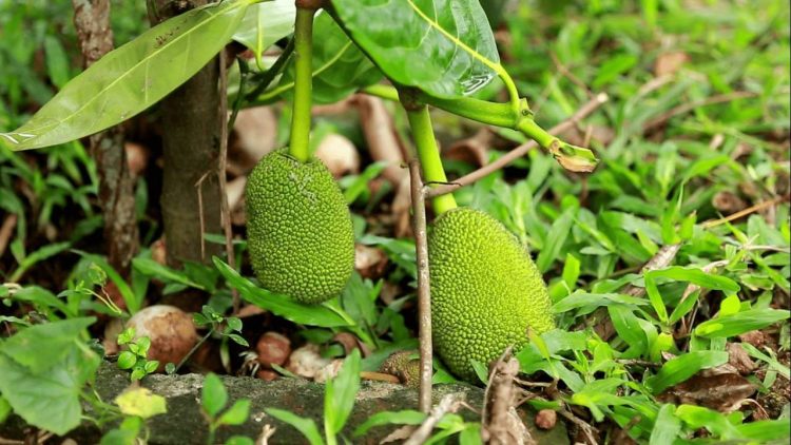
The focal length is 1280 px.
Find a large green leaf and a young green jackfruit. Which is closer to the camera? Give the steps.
Large green leaf: pixel (332, 65), depth ~ 104.5 cm
Young green jackfruit: pixel (481, 290), depth ~ 92.7 cm
Compare the depths: 92.7 < 104.5
Answer: young green jackfruit
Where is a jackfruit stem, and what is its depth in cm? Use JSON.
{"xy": [302, 84], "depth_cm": 92.2}
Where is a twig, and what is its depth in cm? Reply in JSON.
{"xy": [223, 172], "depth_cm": 102.9}
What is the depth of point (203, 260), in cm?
110.2
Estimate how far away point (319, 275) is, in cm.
95.8
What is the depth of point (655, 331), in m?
0.97
